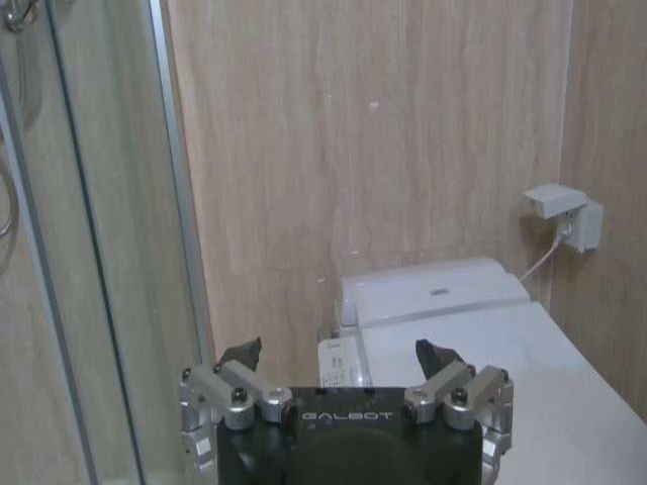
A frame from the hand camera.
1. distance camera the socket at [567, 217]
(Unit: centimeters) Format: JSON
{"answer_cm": 89.3}
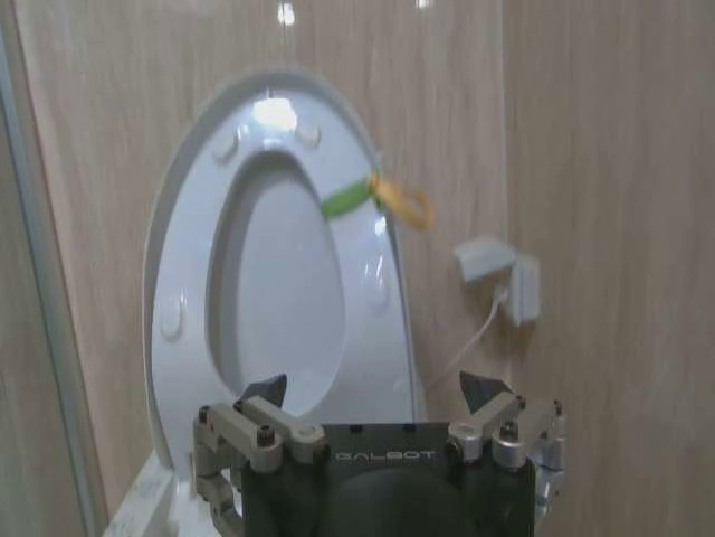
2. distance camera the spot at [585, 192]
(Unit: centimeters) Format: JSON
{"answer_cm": 56.7}
